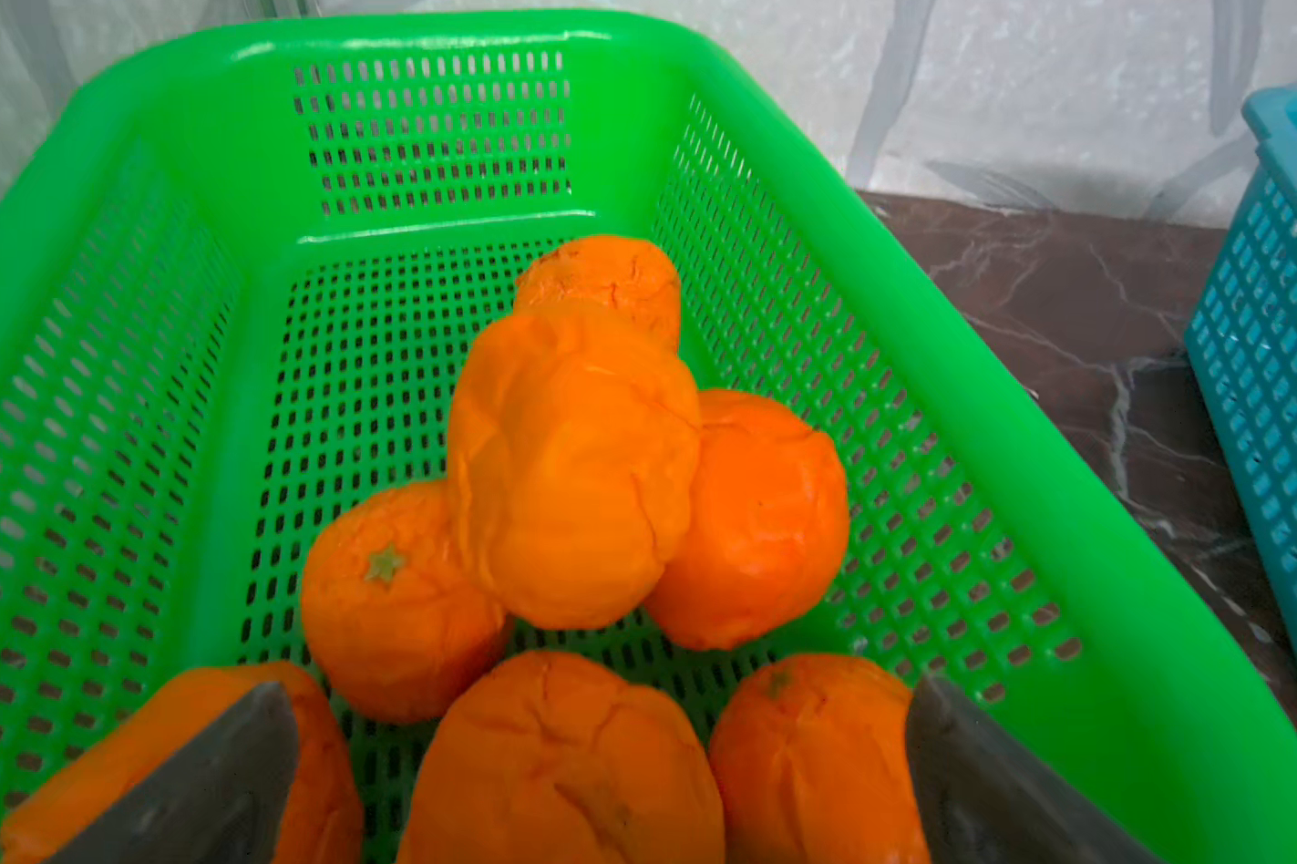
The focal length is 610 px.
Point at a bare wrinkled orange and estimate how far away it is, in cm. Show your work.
Location: (567, 809)
Edge pixels: (416, 782), (714, 782)
Size in pixels = 714 - 416 = 298 px
True size ~ 6.1 cm
Distance = focal length * true size / size in pixels = 610 * 6.1 / 298 = 12.5 cm
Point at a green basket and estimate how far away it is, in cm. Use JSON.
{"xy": [171, 369], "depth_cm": 22.2}
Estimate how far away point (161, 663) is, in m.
0.18
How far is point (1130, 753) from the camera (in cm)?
11.3
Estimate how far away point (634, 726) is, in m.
0.13
